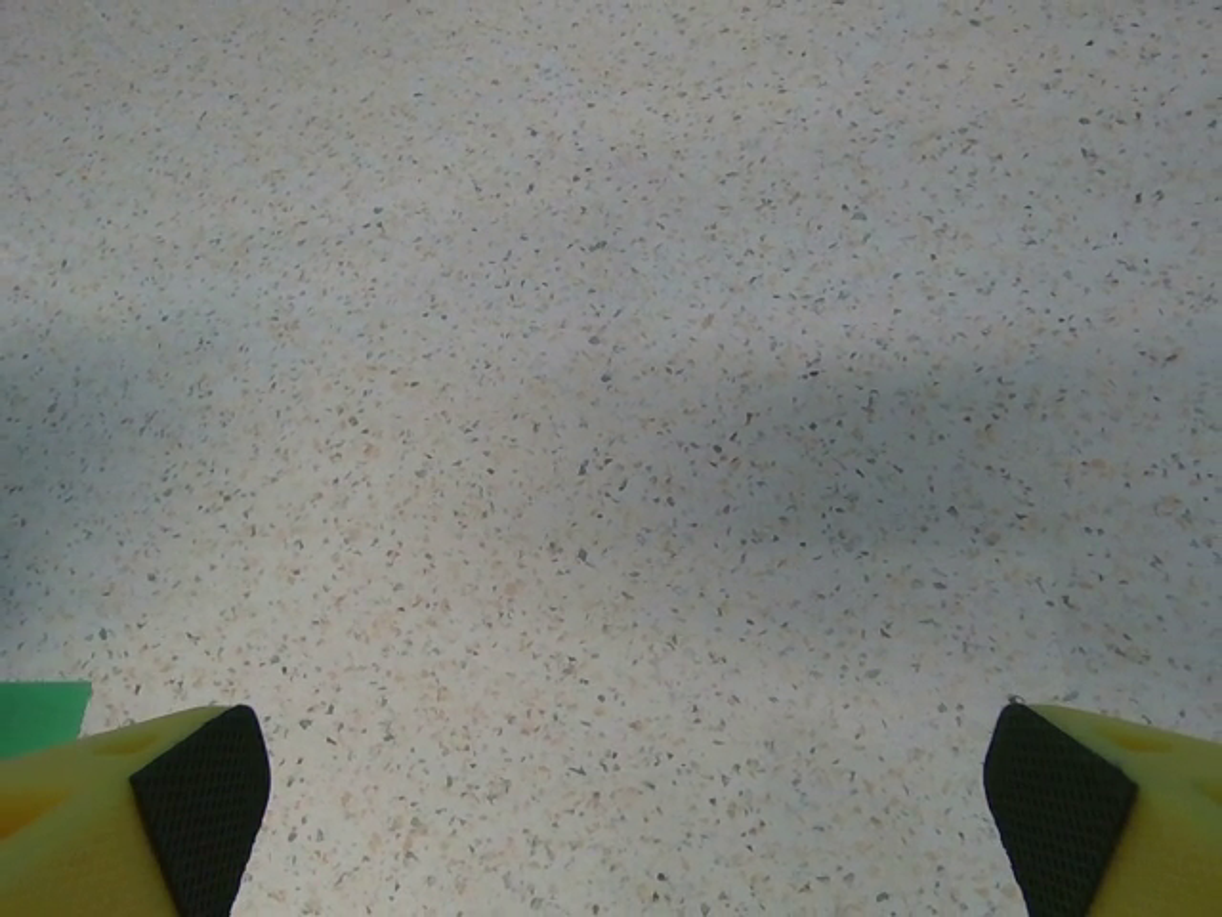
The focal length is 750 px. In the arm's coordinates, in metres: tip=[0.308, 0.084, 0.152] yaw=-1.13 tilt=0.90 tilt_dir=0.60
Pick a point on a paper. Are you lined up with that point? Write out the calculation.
Paper: pixel (39, 703)
Going straight down, the gripper lands at: (719, 776)
Error right in the image ≈ -0.252 m
Error up in the image ≈ 0.027 m
Image right, in the arm's axes = (cos(yaw), sin(yaw)) = (cos(-1.13), sin(-1.13)) = (0.427, -0.904)
Image up, in the arm's axes = (-sin(yaw), cos(yaw)) = (0.904, 0.427)
Move = error right × image right + error up × image up = -0.252 × (0.427, -0.904) + 0.027 × (0.904, 0.427) = (-0.083, 0.239) m
New position = tip + move = (0.308, 0.084) + (-0.083, 0.239) = (0.225, 0.323) m
Distance to move = √((-0.083)² + 0.239²) = 0.253 m
Lined up (within 0.02 m)? 0.253 ≥ 0.02, so no
